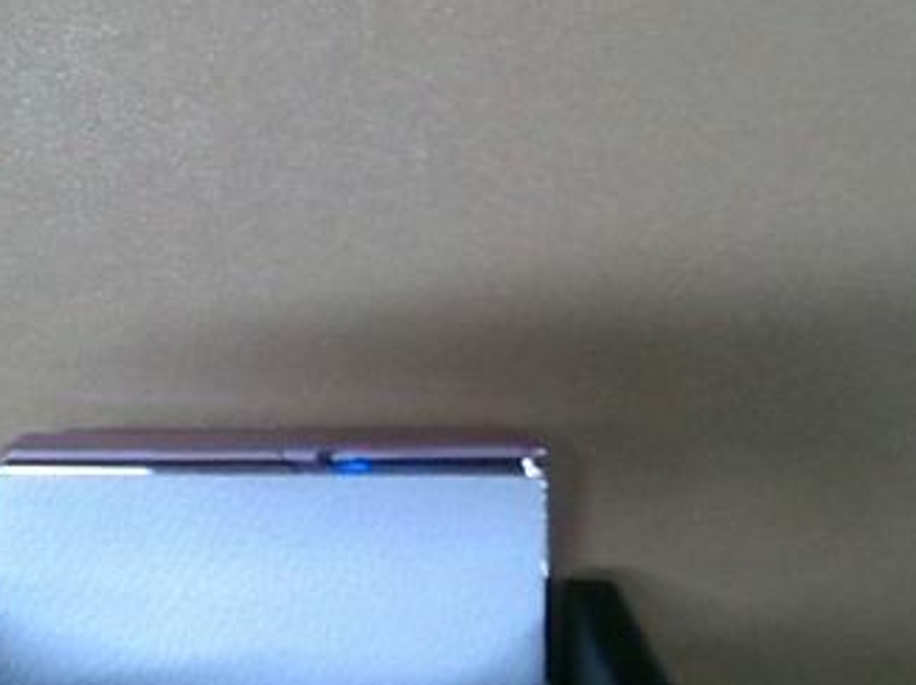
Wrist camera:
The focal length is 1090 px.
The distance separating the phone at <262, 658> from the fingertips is 2.9cm.
